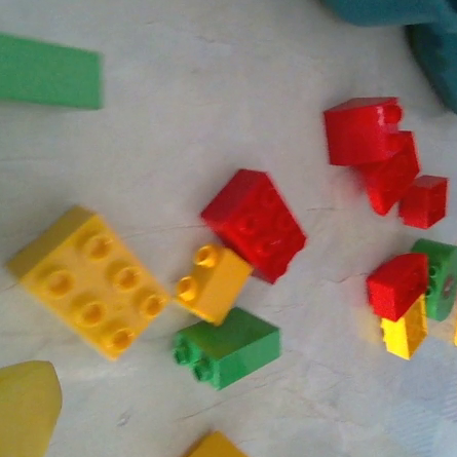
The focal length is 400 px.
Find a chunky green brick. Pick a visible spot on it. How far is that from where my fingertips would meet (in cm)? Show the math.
Where the fingertips would meet: at (260, 381), depth ≈ 9.3 cm
Chunky green brick: at (446, 258), depth ≈ 31.2 cm
Ahead = object depth - fingertip depth = 31.2 - 9.3 = 21.9 cm
Right of the fingertips ≈ 14.6 cm
Down from the fingertips ≈ -1.3 cm
Straight-line distance = √(ahead² + right² + down²) = √(21.9² + 14.6² + (-1.3)²) = 26.4 cm
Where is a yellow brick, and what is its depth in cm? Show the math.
Location: (76, 268)
Edge pixels: (43, 233), (141, 331)
Size in pixels = √((141 - 43)² + (331 - 233)²) = 139 px
True size ≈ 4.9 cm
Distance = focal length × true size / size in pixels = 400 × 4.9 / 139 = 14.1 cm
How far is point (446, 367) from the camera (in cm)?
45.4
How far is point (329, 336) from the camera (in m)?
0.276
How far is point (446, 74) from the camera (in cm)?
26.7
